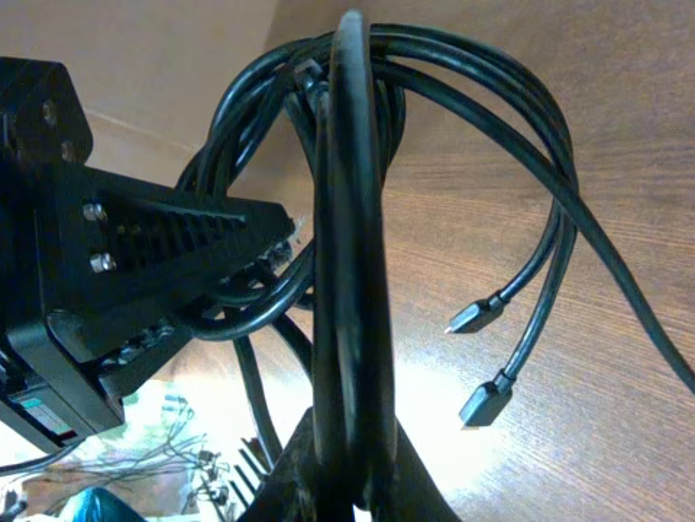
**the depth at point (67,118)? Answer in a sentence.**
It's about 195 mm away.

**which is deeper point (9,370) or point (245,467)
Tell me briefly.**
Looks like point (245,467).

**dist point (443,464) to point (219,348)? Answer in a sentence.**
It comes to 448 mm.

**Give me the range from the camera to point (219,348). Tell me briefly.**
704 mm, roughly.

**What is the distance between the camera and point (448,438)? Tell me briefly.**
Looks like 343 mm.

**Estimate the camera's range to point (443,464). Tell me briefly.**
Close to 341 mm.

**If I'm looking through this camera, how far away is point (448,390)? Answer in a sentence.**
Its depth is about 353 mm.

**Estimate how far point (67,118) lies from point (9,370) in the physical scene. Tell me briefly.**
Approximately 113 mm.

